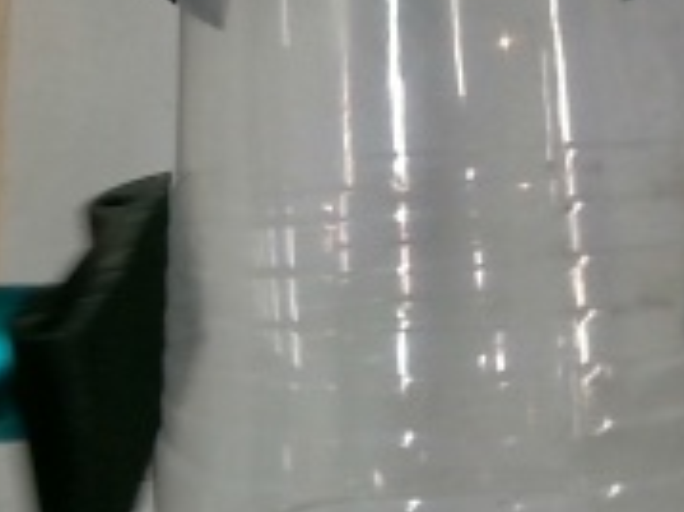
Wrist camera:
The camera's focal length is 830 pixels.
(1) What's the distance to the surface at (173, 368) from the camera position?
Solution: around 8.2 cm
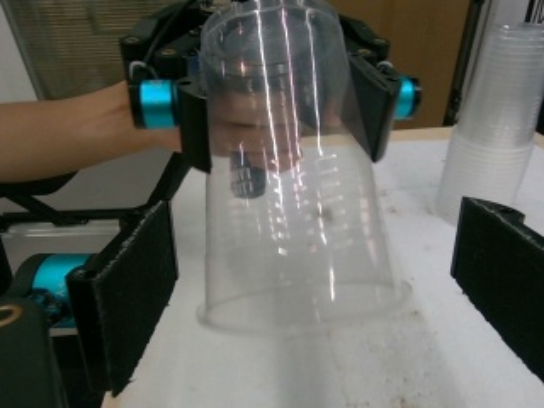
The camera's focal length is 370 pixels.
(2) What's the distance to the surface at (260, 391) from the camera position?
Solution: around 23.3 cm
